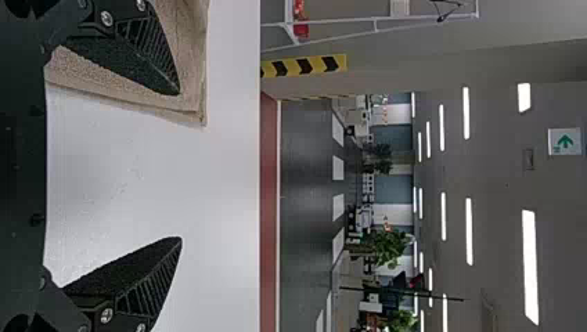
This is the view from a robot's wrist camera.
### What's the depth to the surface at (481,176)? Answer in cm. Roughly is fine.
519 centimetres

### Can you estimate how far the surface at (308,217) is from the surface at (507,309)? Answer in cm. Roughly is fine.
300 centimetres

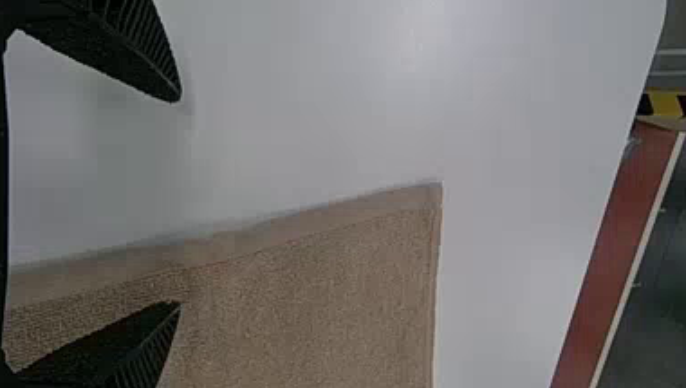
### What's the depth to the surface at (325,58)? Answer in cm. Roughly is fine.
23 centimetres

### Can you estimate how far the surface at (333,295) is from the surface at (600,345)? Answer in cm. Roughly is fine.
301 centimetres

